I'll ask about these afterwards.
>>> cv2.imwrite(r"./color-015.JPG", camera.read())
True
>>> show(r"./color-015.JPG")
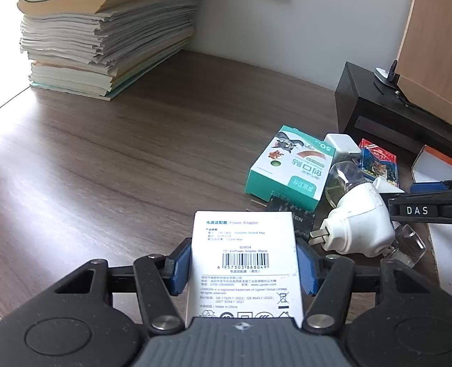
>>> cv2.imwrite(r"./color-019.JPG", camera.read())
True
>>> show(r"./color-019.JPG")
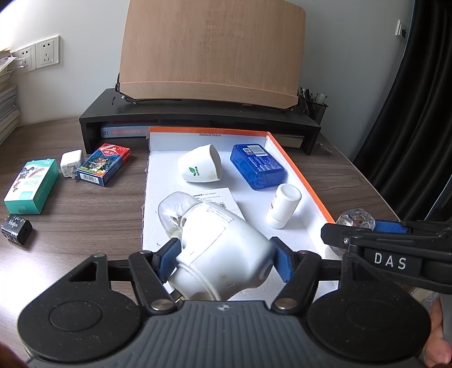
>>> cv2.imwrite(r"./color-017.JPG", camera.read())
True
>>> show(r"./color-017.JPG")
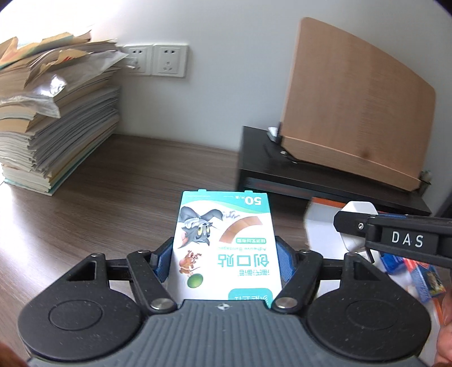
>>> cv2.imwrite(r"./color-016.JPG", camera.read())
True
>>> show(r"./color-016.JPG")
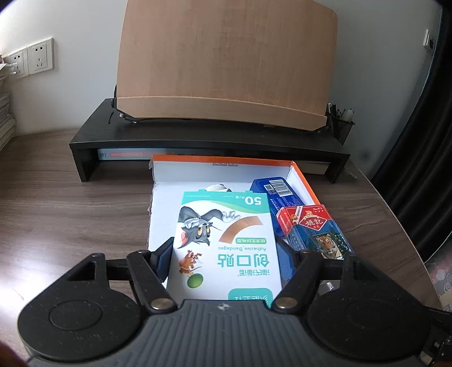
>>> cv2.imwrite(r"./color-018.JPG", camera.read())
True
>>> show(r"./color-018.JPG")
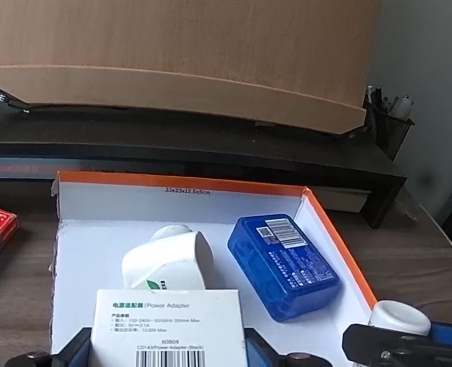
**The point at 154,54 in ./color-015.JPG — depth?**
~16.6 inches.

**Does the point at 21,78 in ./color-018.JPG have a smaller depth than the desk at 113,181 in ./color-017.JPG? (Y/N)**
Y.

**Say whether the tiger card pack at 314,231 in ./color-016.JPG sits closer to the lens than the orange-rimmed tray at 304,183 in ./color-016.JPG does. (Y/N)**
Y.

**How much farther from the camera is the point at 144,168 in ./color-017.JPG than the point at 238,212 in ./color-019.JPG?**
6.1 inches.

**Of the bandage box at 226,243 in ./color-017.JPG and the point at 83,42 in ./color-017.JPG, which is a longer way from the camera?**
The point at 83,42 in ./color-017.JPG.

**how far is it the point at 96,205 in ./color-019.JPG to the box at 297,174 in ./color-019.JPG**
~11.9 inches.

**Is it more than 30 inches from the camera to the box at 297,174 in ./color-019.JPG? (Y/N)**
N.

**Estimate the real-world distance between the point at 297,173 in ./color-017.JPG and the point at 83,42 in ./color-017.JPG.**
~20.5 inches.

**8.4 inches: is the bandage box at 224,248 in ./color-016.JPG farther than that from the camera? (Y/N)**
N.

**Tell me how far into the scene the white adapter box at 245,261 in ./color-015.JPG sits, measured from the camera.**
~5.1 inches.

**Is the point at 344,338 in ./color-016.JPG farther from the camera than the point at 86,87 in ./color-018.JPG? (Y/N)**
N.

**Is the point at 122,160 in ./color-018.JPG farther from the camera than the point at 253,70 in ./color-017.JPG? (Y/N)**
N.

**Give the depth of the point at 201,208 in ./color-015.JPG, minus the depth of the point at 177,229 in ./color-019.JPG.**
3.8 inches.

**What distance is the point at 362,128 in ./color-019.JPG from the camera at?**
~28.5 inches.

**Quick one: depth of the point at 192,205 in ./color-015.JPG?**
~9.4 inches.

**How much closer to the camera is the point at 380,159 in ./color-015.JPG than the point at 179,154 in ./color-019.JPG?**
2.4 inches.

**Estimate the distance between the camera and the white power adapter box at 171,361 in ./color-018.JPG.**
~4.8 inches.

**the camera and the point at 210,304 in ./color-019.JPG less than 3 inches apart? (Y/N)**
Y.

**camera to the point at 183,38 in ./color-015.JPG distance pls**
~19.3 inches.

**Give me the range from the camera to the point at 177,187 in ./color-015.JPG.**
~10.0 inches.

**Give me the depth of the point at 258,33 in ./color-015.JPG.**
~19.2 inches.

